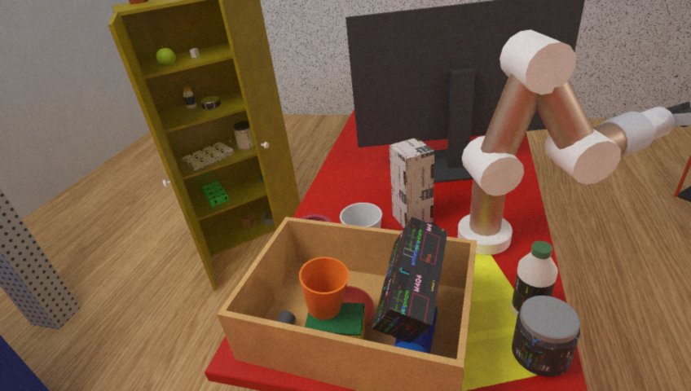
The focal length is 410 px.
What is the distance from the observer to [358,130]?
1.125 metres

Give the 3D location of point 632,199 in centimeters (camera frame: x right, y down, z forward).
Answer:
(146.3, 1.9, 211.3)

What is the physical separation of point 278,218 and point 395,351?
1.459 metres

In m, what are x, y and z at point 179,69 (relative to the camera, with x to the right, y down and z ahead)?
(-0.648, -0.492, 1.621)

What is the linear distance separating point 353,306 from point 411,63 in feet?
2.065

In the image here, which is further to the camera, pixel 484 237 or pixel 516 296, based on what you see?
pixel 484 237

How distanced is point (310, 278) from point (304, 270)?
2.7 cm

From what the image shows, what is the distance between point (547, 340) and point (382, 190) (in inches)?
23.75

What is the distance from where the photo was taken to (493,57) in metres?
1.020

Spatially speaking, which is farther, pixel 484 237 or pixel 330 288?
pixel 484 237

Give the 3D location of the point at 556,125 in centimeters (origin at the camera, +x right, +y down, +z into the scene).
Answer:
(36.8, -12.3, 72.1)

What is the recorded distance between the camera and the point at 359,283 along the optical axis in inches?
33.23

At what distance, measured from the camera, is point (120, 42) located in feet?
4.182

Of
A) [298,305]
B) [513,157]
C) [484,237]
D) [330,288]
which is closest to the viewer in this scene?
[330,288]

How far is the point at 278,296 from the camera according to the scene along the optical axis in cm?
83.7

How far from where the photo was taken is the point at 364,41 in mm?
996

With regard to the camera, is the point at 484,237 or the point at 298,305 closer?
the point at 298,305

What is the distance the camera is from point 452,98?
3.443 ft

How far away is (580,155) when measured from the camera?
27.71 inches

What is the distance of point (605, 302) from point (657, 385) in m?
0.343

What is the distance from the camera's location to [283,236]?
32.89 inches

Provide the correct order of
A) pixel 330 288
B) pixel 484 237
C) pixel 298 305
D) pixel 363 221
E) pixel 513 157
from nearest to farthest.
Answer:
1. pixel 330 288
2. pixel 513 157
3. pixel 298 305
4. pixel 484 237
5. pixel 363 221

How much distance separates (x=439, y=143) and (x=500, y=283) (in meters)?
0.603
